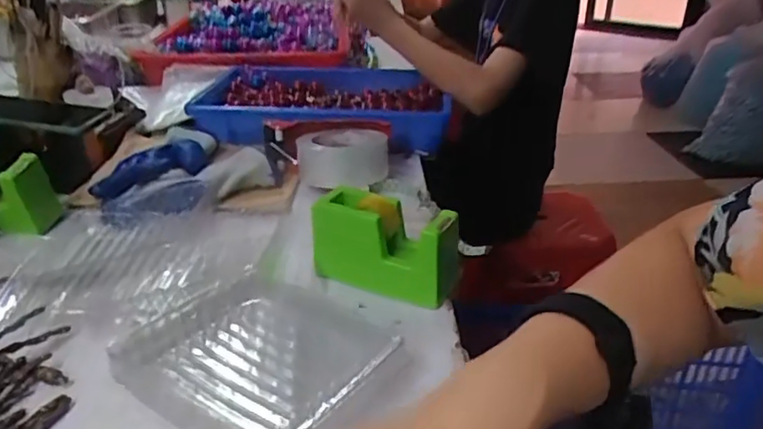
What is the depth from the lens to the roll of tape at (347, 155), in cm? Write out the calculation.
Opposite edges: (297, 159), (388, 156)
Actual size parallel to the image plane ≈ 11.2 cm
Size in pixels = √((388 − 297)² + (159 − 156)²) = 91 px
Focal length ≈ 600 px
Distance = focal length × actual size ÷ size in pixels = 600 × 11.2 ÷ 91 = 73.8 cm
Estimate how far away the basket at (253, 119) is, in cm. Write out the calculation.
Opposite edges: (191, 100), (452, 112)
Actual size parallel to the image plane ≈ 39.8 cm
Size in pixels = √((452 − 191)² + (112 − 100)²) = 261 px
Distance = focal length × actual size ÷ size in pixels = 600 × 39.8 ÷ 261 = 91.5 cm
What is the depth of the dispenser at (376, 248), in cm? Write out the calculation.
Opposite edges: (312, 229), (459, 264)
Actual size parallel to the image plane ≈ 13.9 cm
Size in pixels = √((459 − 312)² + (264 − 229)²) = 151 px
Distance = focal length × actual size ÷ size in pixels = 600 × 13.9 ÷ 151 = 55.2 cm
